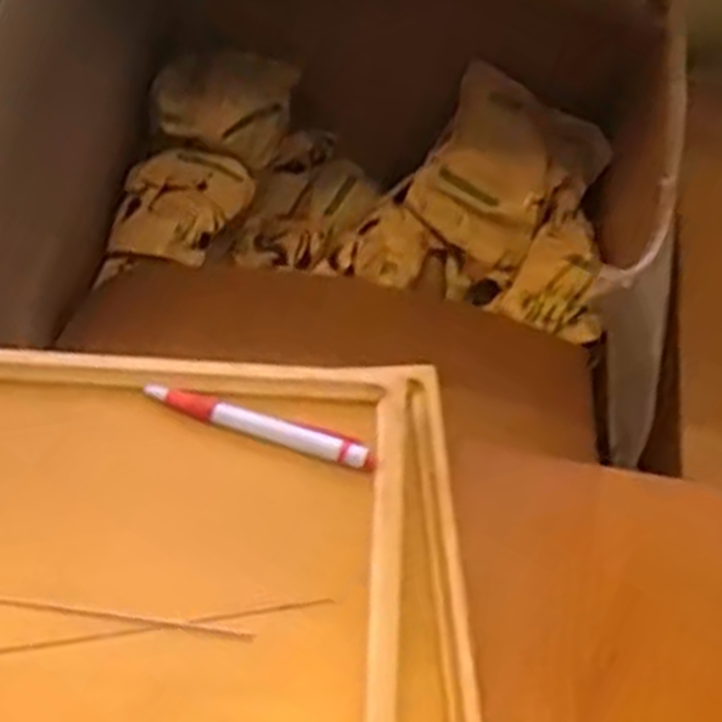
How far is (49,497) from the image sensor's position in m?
0.571

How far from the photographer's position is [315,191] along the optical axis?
3.795ft

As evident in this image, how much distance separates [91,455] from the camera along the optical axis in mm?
571

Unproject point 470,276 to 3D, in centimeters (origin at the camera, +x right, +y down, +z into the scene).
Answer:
(11.0, -8.6, 108.7)

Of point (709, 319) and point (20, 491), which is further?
point (709, 319)

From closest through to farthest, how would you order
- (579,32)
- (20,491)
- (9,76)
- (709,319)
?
(20,491), (9,76), (709,319), (579,32)

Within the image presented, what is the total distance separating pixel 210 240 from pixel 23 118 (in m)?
0.233

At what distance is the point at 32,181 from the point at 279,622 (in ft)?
1.594

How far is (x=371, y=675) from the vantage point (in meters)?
0.477

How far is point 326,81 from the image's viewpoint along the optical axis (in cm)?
109.2

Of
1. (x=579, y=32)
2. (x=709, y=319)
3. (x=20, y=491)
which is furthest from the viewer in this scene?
(x=579, y=32)

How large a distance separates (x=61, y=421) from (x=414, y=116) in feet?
2.239

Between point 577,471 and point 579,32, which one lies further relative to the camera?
point 579,32

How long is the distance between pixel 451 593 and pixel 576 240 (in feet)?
1.756

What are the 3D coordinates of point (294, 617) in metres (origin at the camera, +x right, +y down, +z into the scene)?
(-0.033, 0.127, 0.505)

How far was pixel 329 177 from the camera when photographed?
1.158 meters

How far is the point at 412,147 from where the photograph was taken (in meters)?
1.160

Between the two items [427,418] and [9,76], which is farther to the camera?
[9,76]

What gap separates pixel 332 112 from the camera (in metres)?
1.111

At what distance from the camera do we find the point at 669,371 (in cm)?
83.1

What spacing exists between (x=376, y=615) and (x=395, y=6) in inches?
29.88

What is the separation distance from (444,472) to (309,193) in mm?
652

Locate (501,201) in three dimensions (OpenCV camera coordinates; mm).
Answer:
(136, -155, 1046)
